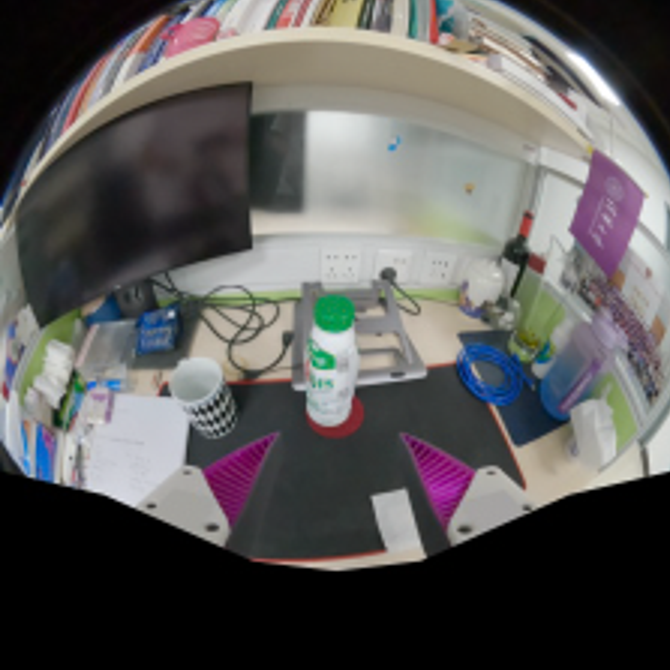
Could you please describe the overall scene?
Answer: The photograph shows a wide-angle view of a busy office desk beneath a shelf filled with books. A dark monitor stands on the left, while a white bottle with a green cap, a patterned cup and a metal stand occupy the area around a dark desk mat. Various cables, papers and containers are arranged around the edges, and two purple gripper fingers extend into the foreground.
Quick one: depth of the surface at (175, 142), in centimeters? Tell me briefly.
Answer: I'd estimate 24.9 cm.
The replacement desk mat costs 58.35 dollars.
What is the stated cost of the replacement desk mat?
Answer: The replacement desk mat costs 58.35 dollars.
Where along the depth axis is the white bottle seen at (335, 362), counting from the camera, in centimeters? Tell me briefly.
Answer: About 26.3 cm from the camera.
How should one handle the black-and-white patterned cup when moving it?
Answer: Keep it upright and grip its sides gently.
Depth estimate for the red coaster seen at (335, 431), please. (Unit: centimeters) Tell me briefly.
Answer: It's 34.9 cm away.
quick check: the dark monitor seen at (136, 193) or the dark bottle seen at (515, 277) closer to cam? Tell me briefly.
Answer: The closer one is the dark monitor.
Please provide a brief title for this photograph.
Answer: Gripper Facing a Cluttered Desk
